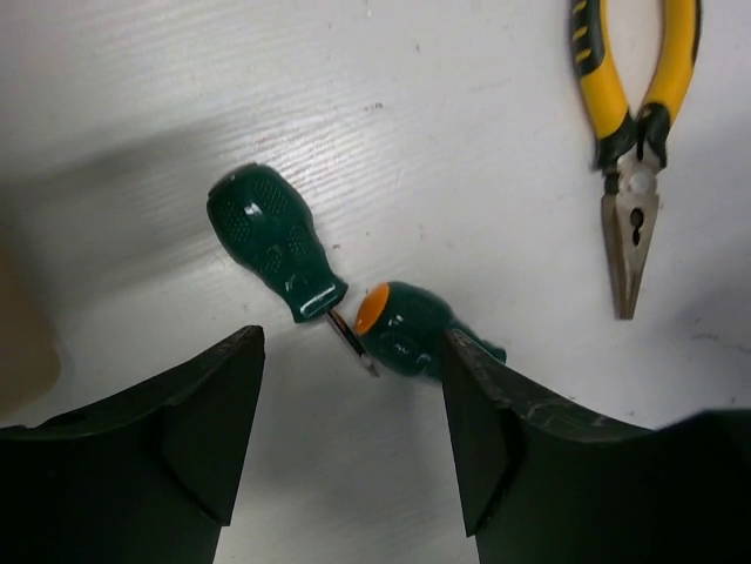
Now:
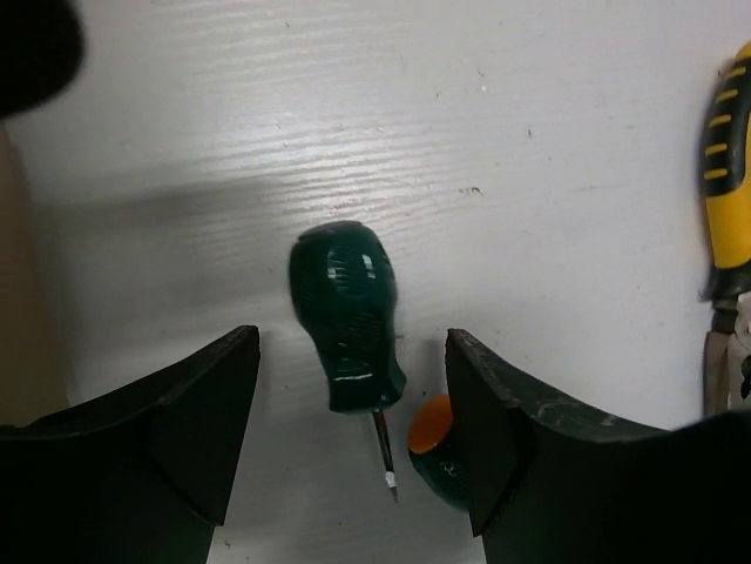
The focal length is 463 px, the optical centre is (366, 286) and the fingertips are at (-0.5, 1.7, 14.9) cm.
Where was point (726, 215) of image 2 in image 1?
[597, 90]
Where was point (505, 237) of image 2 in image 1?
[413, 144]
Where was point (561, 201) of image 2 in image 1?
[457, 103]
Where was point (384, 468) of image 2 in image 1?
[355, 352]
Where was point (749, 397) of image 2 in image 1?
[640, 244]
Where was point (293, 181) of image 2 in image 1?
[216, 126]
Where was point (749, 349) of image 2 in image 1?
[633, 203]
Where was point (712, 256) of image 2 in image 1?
[594, 129]
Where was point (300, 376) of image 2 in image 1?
[256, 297]
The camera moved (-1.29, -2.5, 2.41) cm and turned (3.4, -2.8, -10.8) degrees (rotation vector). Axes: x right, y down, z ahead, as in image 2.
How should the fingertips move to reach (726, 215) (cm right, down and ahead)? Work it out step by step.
Same point in image 1: (597, 90)
Lens distortion: small
With the camera's turn undone = (597, 90) rotated by (-3.4, 2.8, 10.8) degrees = (651, 165)
Disparity in x = 651 - 726 = -75 px
Pixels from centre = 651 - 366 = 285 px
Depth = (focal length * move right - pixels from centre * move ahead) / disparity = (463 * (-1.29) - 285 * 2.41) / (-75) = (-597.27 - 686.85) / (-75) = -1284.12 / (-75) = 17.1 cm
Right of the camera ~ 13.5 cm
Down from the camera ~ -2.7 cm
Offset = (right, down, depth) - fingertips = (13.5, -2.7, 17.1) - (-0.5, 1.7, 14.9) = (14.0, -4.4, 2.2) cm
Between the fingers? no
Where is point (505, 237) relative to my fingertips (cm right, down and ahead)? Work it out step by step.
Same point in image 1: (413, 144)
Lens distortion: small
With the camera's turn undone = (413, 144) rotated by (-3.4, 2.8, 10.8) degrees = (458, 186)
Disparity in y = 186 - 237 = -51 px
Pixels from centre = 186 - 286 = -100 px
Depth = (focal length * move down - pixels from centre * move ahead) / disparity = (463 * (-2.5) - (-100) * 2.41) / (-51) = (-1157.5 - (-241)) / (-51) = -916.5 / (-51) = 18.0 cm
Right of the camera = (x - centre x) * depth / focal length = (505 - 366) * 18.0 / 463 = 5.4 cm
Down from the camera = (y - centre y) * depth / focal length = (237 - 286) * 18.0 / 463 = -1.9 cm
Offset = (right, down, depth) - fingertips = (5.4, -1.9, 18.0) - (-0.5, 1.7, 14.9) = (5.9, -3.6, 3.1) cm
Between the fingers? no
